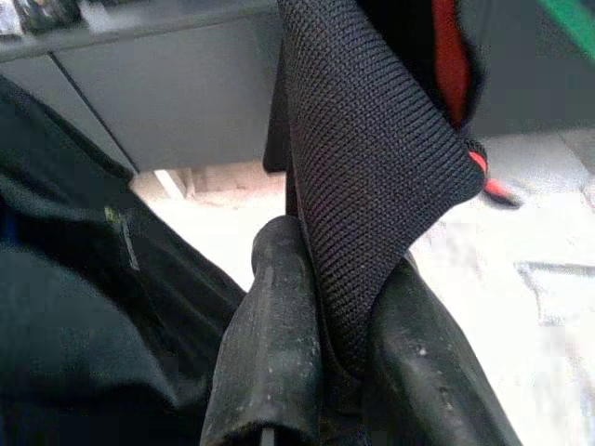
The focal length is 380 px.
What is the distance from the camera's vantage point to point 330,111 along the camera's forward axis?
6.2 cm

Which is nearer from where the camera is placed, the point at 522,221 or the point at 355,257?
the point at 355,257

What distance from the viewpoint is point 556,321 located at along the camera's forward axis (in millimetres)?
759

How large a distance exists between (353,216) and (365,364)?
24 millimetres

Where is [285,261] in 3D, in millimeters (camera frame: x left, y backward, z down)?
(3, -66, 6)

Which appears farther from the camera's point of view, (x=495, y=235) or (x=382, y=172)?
(x=495, y=235)

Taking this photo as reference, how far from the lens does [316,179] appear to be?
0.065 m

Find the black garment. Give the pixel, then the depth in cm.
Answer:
[372,186], 6.1 cm

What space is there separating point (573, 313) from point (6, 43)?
1.216 metres

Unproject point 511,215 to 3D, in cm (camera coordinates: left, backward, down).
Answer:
(-51.6, -91.6, -2.7)

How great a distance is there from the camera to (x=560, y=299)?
30.79 inches

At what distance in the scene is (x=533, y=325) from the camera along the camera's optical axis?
761 millimetres

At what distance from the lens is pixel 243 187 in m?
1.146

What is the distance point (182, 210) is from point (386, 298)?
1.135 m

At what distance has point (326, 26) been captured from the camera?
0.199 feet

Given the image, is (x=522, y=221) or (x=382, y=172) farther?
(x=522, y=221)

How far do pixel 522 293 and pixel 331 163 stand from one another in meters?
0.891

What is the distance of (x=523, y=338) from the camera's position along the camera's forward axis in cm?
75.0
